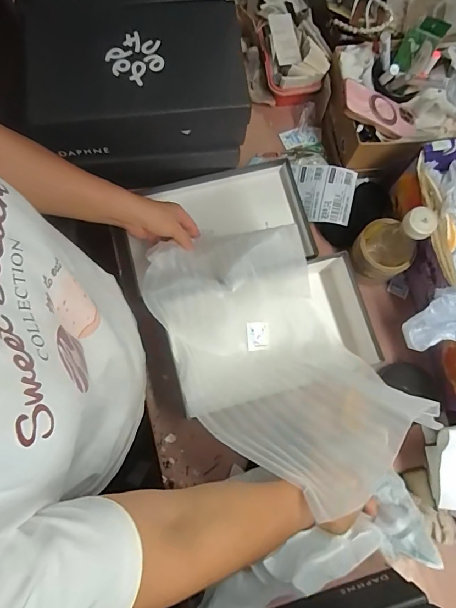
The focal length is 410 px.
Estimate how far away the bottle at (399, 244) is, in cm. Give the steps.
Opposite edges: (423, 206), (370, 281)
Actual size ~ 13.6 cm
Size in the image = sqrt((423 - 370)**2 + (281 - 206)**2) = 92 px
Depth = focal length * actual size / size in the image = 410 * 13.6 / 92 = 60.6 cm
